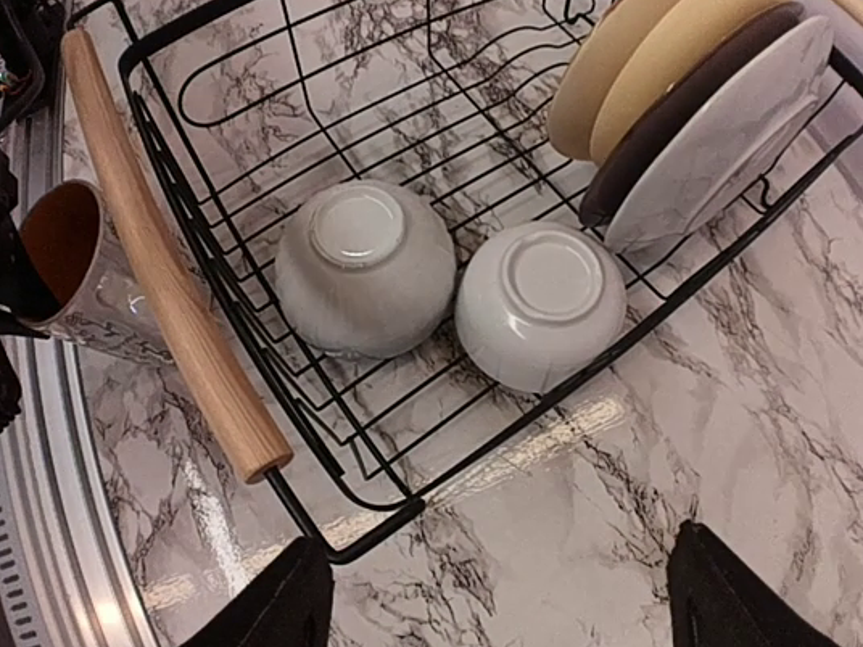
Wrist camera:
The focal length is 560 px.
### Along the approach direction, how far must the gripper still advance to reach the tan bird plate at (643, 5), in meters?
0.255 m

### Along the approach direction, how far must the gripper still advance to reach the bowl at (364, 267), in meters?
0.209 m

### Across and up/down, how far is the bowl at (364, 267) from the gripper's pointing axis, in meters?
0.070 m to the left, 0.037 m down

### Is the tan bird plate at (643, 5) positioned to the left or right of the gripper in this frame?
right

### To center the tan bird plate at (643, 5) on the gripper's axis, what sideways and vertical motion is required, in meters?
0.084 m to the right, 0.104 m up

